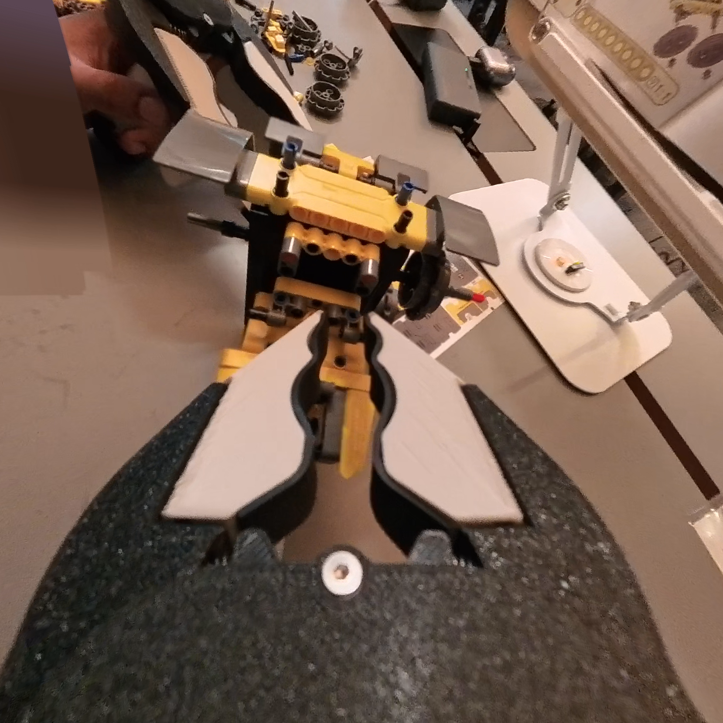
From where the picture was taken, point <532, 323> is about 30.9 cm away.
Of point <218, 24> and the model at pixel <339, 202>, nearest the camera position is the model at pixel <339, 202>.
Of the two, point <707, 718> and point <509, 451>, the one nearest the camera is point <509, 451>.
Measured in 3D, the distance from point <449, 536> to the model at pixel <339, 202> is 12.0 cm.
